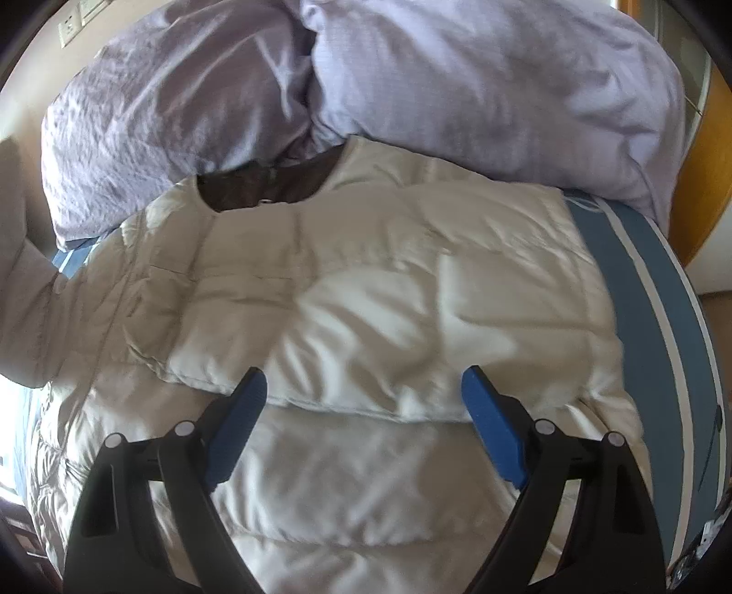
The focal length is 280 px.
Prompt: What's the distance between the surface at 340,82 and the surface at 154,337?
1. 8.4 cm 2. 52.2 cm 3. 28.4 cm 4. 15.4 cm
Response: 3.

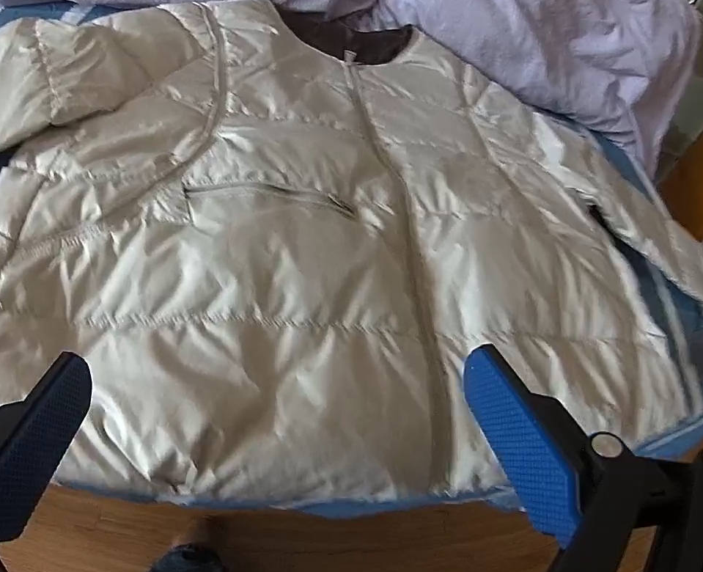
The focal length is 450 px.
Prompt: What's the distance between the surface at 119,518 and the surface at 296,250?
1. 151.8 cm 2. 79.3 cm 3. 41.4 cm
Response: 2.

